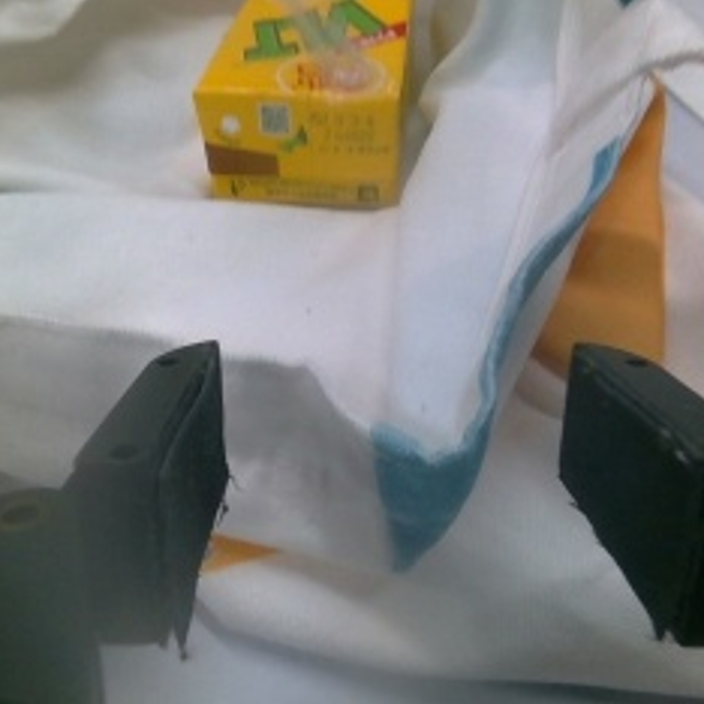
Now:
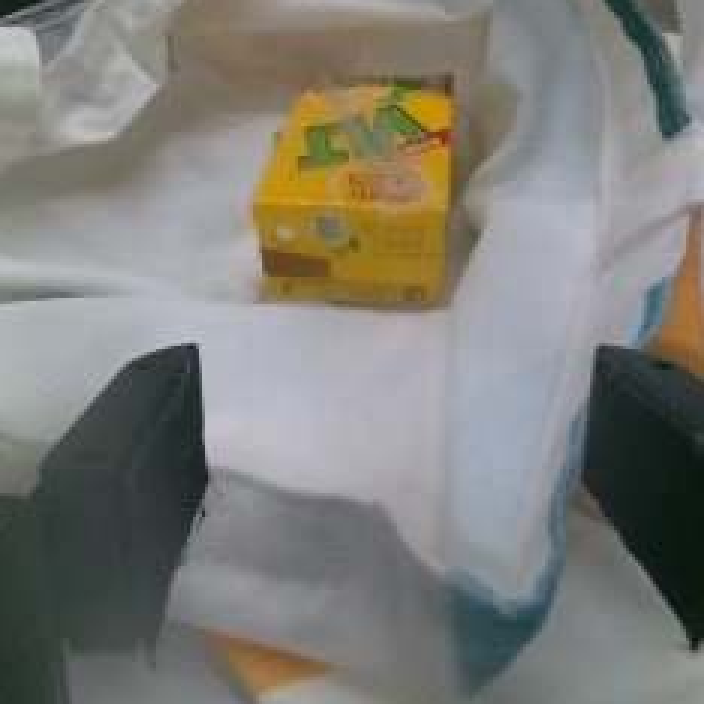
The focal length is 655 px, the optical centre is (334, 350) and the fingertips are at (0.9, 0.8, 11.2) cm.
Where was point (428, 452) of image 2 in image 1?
[372, 341]
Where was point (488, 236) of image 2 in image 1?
[442, 130]
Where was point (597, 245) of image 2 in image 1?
[550, 126]
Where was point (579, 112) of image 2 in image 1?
[540, 0]
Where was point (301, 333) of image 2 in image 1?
[246, 230]
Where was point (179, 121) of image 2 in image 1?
[123, 22]
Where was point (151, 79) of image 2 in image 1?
out of view
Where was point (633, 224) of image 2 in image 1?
[587, 95]
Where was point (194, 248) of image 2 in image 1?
[137, 149]
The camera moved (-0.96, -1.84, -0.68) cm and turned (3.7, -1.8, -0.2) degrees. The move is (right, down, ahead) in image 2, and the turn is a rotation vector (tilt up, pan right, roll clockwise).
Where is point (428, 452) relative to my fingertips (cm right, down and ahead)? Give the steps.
Match in image 1: (372, 341)
Lens distortion: small
With the camera's turn undone = (372, 341) rotated by (-3.7, 1.8, 0.2) degrees = (393, 384)
Disparity in y = 384 - 452 = -68 px
Pixels from centre = 384 - 350 = 34 px
Depth = (focal length × move down - pixels from centre × move ahead) / disparity = (655 × (-1.84) - 34 × (-0.68)) / (-68) = (-1205.2 - (-23.12)) / (-68) = -1182.08 / (-68) = 17.4 cm
Right of the camera = (x - centre x) × depth / focal length = (428 - 334) × 17.4 / 655 = 2.5 cm
Down from the camera = (y - centre y) × depth / focal length = (452 - 350) × 17.4 / 655 = 2.7 cm
Offset = (right, down, depth) - fingertips = (2.5, 2.7, 17.4) - (0.9, 0.8, 11.2) = (1.6, 1.9, 6.2) cm
Is that point where the fingertips would close? no
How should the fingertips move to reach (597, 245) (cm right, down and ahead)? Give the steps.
Match in image 1: (550, 126)
Lens distortion: small
With the camera's turn undone = (550, 126) rotated by (-3.7, 1.8, 0.2) degrees = (569, 171)
Disparity in y = 171 - 245 = -74 px
Pixels from centre = 171 - 350 = -179 px
Depth = (focal length × move down - pixels from centre × move ahead) / disparity = (655 × (-1.84) - (-179) × (-0.68)) / (-74) = (-1205.2 - 121.72) / (-74) = -1326.92 / (-74) = 17.9 cm
Right of the camera = (x - centre x) × depth / focal length = (597 - 334) × 17.9 / 655 = 7.2 cm
Down from the camera = (y - centre y) × depth / focal length = (245 - 350) × 17.9 / 655 = -2.9 cm
Offset = (right, down, depth) - fingertips = (7.2, -2.9, 17.9) - (0.9, 0.8, 11.2) = (6.3, -3.7, 6.7) cm
Is that point where the fingertips would close? no
